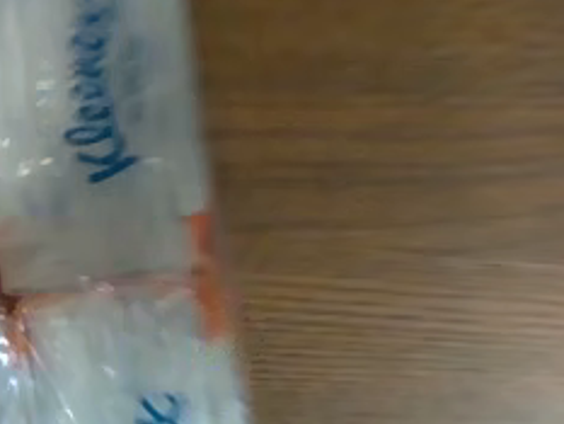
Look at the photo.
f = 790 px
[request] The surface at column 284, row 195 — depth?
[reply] 178mm
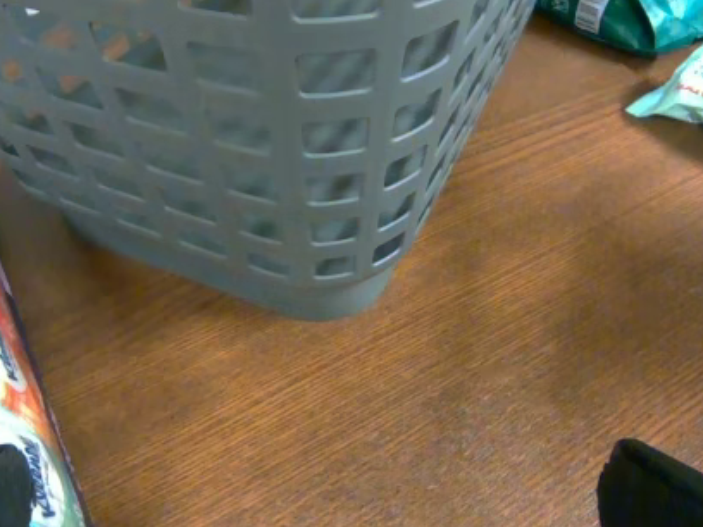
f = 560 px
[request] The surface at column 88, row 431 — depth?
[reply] 233mm
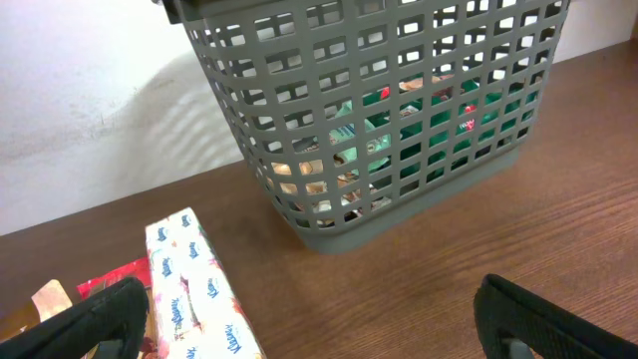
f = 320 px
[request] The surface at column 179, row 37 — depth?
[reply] 505mm
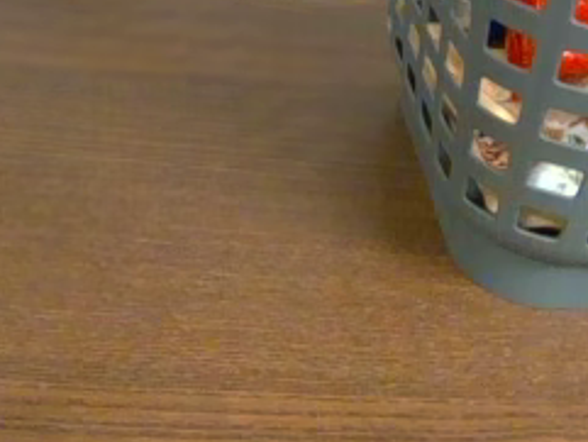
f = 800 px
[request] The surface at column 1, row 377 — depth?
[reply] 295mm
